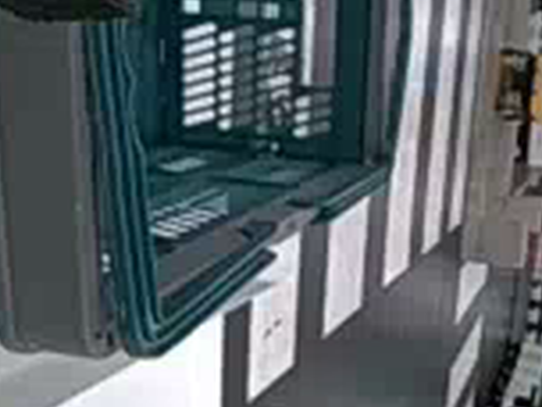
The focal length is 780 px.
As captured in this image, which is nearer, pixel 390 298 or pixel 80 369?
pixel 80 369

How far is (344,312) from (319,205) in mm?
3228

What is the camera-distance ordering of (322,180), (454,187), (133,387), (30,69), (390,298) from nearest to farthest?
(30,69) < (322,180) < (133,387) < (390,298) < (454,187)

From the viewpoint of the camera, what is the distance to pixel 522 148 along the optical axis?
872.7 cm

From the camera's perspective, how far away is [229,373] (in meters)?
2.488

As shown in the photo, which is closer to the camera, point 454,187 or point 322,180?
point 322,180

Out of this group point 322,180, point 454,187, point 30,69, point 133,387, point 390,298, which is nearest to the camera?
point 30,69

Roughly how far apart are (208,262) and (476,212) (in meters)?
6.538

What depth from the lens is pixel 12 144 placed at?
223mm

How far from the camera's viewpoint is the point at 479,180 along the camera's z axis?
6.488m

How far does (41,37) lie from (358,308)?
143.10 inches

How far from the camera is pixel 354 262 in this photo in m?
3.633

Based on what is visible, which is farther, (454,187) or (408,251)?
(454,187)

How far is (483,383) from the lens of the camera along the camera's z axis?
942.7 cm

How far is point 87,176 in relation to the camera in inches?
8.91

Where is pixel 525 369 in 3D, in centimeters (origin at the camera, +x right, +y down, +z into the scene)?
(392.2, 256.5, 1136.8)

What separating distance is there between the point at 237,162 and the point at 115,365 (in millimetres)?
155

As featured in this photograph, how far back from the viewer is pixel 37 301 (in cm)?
23.4

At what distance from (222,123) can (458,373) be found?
23.091 ft

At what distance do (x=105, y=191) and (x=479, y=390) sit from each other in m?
9.369

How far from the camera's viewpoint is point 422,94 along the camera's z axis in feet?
14.576

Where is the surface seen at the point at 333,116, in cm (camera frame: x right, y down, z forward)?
(4.2, -5.6, 50.3)

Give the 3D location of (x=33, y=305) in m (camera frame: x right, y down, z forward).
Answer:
(-0.065, 0.029, 0.235)
